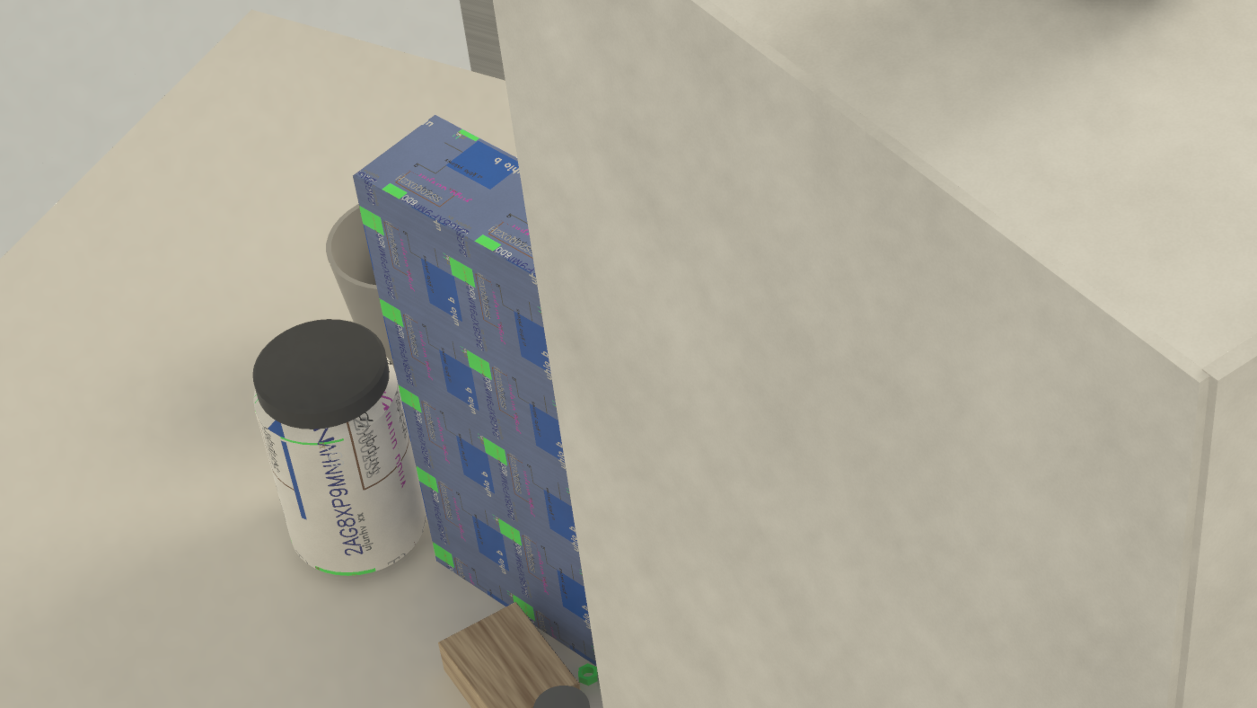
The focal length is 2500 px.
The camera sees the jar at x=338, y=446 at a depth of 4.2 feet.
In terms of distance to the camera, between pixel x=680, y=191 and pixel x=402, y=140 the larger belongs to pixel x=402, y=140.
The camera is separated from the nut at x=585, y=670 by 4.3 feet.
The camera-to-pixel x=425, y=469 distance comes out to 4.3 feet.
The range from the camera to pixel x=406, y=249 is 3.9 feet.
